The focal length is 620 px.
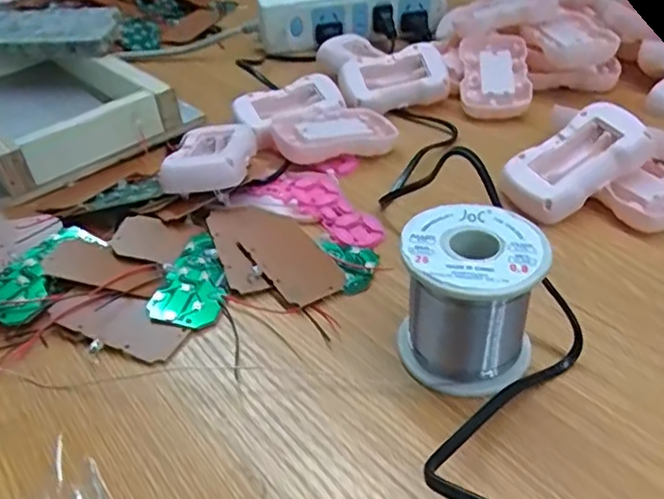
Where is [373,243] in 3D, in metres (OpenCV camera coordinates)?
(0.025, -0.004, 0.373)

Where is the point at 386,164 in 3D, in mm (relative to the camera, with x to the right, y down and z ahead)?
(40, -62, 455)

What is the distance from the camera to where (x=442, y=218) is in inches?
11.18

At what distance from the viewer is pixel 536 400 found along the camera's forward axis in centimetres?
27.5

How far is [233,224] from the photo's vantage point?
38.4 centimetres

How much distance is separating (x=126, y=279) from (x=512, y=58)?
36.3 cm

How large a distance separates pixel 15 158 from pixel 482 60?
0.369m

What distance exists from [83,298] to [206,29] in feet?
1.558

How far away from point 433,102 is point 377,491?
359 millimetres

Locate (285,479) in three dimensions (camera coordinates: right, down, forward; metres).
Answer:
(-0.019, 0.093, 0.251)

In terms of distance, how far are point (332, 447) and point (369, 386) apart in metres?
0.038

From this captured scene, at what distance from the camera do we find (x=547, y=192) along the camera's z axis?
14.87 inches

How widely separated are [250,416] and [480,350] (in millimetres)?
107

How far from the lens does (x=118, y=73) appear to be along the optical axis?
58.5 cm

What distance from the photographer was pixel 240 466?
0.844 ft

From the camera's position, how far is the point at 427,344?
0.957 ft

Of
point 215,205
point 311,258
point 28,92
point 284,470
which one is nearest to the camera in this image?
point 284,470

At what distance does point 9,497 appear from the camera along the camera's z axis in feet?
0.825

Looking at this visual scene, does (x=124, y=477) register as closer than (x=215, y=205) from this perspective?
Yes

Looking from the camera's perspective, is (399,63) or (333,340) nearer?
(333,340)

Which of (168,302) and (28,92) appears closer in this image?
(168,302)

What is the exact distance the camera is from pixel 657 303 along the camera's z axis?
32.5 centimetres

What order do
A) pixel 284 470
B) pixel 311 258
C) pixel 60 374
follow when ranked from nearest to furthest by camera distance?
pixel 284 470 < pixel 60 374 < pixel 311 258
